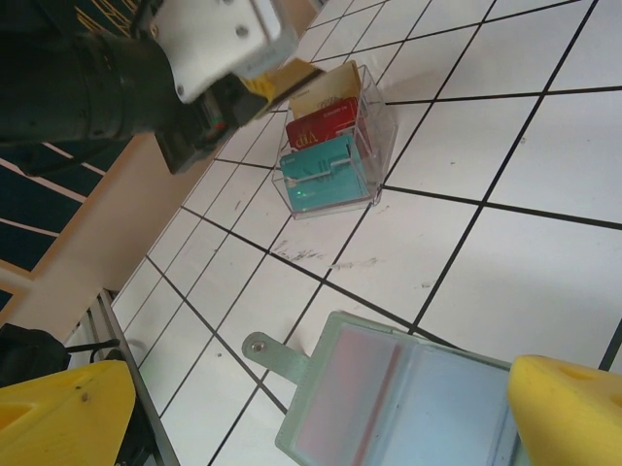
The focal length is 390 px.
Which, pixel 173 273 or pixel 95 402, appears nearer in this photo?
pixel 95 402

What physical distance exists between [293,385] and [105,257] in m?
0.523

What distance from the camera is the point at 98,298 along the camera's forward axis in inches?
26.56

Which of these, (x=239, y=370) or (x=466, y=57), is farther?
(x=466, y=57)

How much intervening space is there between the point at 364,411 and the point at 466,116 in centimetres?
24.7

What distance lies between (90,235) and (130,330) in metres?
0.222

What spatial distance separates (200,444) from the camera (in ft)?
1.060

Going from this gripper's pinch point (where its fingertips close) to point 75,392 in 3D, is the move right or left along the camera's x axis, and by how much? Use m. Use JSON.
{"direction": "left", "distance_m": 0.048}

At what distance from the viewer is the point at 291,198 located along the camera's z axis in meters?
0.393

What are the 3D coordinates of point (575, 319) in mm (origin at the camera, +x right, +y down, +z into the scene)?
(136, 43, 195)

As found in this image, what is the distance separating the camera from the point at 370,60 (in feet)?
1.590

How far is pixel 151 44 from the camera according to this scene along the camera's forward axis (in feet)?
0.739

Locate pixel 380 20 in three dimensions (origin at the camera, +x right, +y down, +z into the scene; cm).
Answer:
(9.6, -29.9, 52.6)

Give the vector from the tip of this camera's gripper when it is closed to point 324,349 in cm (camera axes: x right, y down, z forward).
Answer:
(0.8, 4.8, 19.0)

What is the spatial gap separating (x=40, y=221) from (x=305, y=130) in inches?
19.38

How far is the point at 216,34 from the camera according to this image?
205 mm

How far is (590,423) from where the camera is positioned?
0.067m

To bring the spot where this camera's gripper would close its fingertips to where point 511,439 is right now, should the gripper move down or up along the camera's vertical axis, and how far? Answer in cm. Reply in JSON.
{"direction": "down", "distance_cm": 6.2}

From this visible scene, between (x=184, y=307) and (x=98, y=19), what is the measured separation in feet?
1.571

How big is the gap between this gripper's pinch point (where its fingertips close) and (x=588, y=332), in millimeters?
167

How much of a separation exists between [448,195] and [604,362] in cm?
14.8

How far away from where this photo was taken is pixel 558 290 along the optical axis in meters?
0.208

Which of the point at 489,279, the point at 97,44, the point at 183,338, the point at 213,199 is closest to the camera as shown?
the point at 97,44

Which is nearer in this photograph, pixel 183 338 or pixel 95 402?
pixel 95 402

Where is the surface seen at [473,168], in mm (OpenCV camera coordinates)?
(123, -52, 289)

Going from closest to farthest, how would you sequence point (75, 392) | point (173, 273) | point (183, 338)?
point (75, 392) < point (183, 338) < point (173, 273)

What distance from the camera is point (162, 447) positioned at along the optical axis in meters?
0.353
